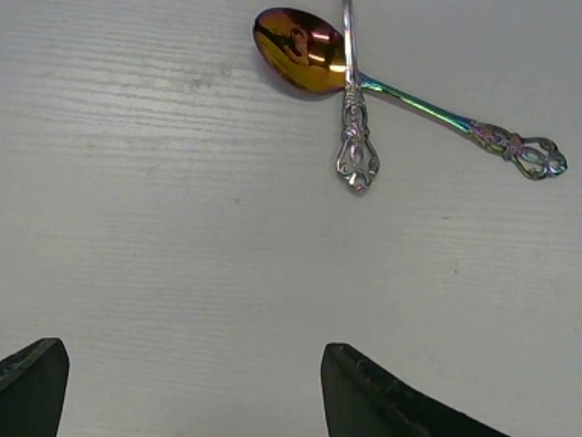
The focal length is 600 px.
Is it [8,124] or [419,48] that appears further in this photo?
[419,48]

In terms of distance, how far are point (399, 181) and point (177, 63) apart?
12.1 centimetres

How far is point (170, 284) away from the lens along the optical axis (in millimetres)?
284

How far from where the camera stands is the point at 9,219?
10.89 inches

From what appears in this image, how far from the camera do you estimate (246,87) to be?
295mm

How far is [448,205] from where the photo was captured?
0.992 ft

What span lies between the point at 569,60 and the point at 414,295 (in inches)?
5.34

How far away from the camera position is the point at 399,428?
91 mm

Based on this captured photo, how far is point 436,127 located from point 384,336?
0.104m

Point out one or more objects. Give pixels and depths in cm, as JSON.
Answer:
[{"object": "silver spoon", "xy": [347, 48], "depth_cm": 29.8}]

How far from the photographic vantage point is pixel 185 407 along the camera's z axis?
28.0 cm

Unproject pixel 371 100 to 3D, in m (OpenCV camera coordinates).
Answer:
(0.038, -0.056, 0.302)

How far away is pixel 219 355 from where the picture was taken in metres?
0.284

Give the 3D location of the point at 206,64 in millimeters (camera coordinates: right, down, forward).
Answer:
(-41, -73, 294)

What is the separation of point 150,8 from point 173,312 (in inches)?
5.78

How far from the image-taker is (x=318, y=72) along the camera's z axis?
287 mm

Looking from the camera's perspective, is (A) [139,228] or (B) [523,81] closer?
(A) [139,228]
